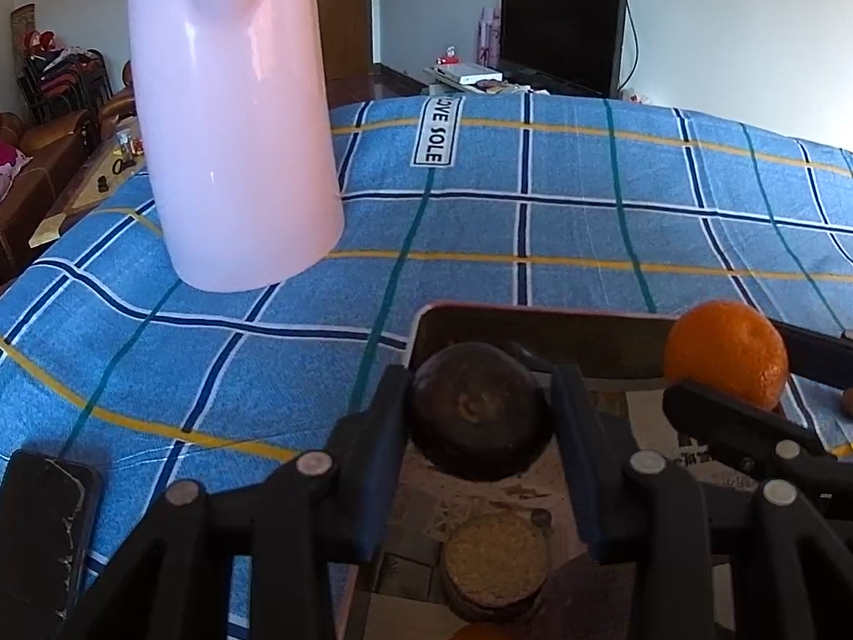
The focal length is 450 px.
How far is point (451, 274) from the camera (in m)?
0.278
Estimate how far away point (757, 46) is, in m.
1.113
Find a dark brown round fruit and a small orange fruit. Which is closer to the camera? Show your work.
Dark brown round fruit: pixel (479, 413), depth ≈ 10.3 cm
Small orange fruit: pixel (724, 346), depth ≈ 12.8 cm
Depths: 10.3 < 12.8
Answer: dark brown round fruit
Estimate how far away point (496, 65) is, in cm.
219.5
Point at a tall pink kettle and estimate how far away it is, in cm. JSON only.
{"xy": [225, 40], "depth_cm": 18.5}
